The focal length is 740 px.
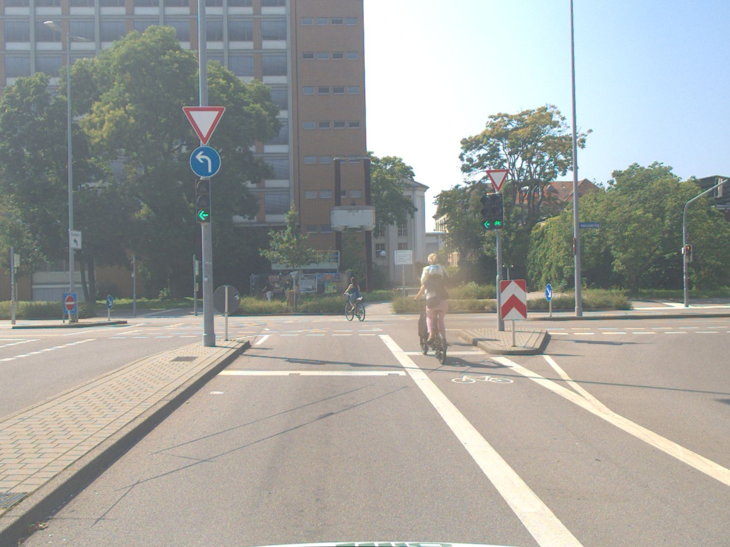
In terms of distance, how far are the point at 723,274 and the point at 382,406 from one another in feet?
181

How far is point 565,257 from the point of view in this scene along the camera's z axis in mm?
48020

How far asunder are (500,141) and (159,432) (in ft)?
217

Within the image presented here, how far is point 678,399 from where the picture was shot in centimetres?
912

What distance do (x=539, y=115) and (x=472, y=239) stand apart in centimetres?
1606

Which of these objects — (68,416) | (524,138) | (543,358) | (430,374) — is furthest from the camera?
(524,138)

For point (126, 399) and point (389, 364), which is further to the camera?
point (389, 364)

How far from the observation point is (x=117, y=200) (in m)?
49.8

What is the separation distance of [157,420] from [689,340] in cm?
1268

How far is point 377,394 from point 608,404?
2.82 m

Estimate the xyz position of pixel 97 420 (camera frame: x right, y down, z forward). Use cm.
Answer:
(-258, 136, 707)

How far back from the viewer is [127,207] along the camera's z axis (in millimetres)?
50379

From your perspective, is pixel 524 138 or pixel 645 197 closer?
pixel 645 197

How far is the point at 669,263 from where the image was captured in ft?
178

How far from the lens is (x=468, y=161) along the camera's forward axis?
232 feet

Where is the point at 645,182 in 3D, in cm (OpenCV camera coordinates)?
(1726, -534, 4554)

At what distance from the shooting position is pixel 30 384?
34.9 feet

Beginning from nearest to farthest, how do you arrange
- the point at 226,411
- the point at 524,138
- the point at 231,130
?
the point at 226,411 < the point at 231,130 < the point at 524,138

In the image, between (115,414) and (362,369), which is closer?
(115,414)

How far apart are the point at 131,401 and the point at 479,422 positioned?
381cm

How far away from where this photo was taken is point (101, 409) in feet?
25.1

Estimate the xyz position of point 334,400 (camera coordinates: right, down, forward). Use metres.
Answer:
(-0.38, 1.49, 9.04)

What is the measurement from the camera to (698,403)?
8.88m
